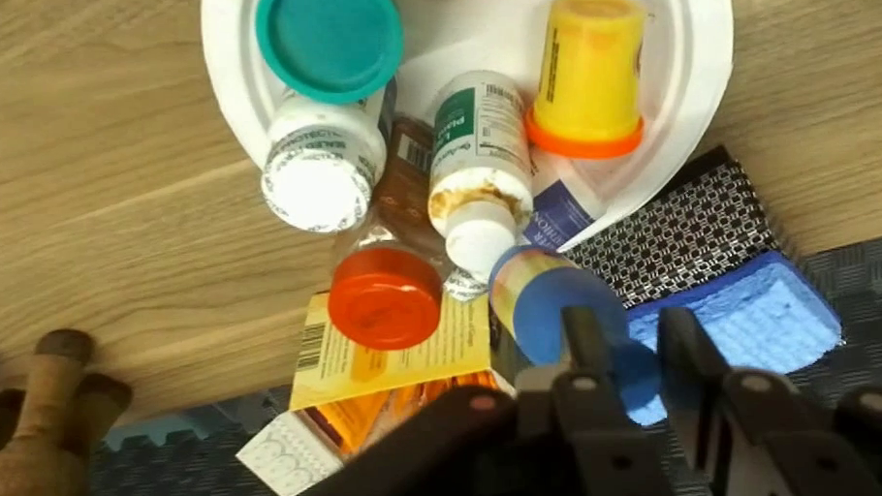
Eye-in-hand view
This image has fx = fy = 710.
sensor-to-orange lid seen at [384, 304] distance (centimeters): 28
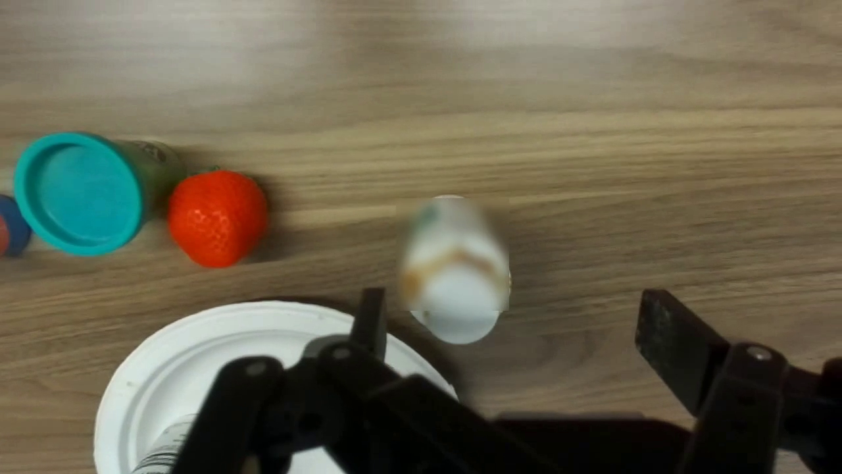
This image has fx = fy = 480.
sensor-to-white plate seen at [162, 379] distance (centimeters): 26
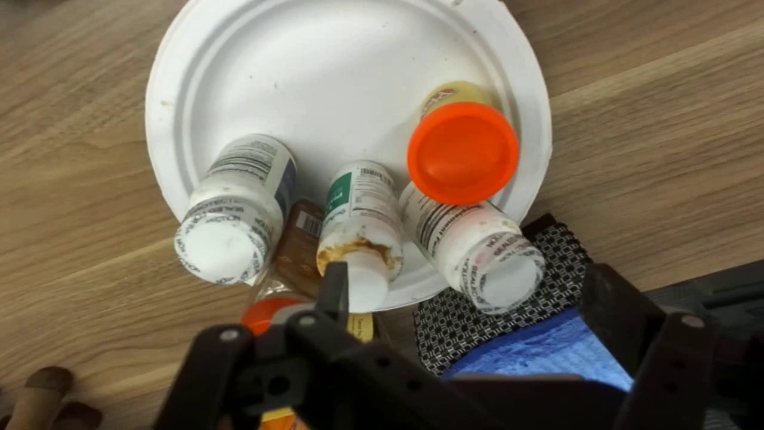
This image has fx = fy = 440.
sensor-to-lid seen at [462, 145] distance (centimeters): 20
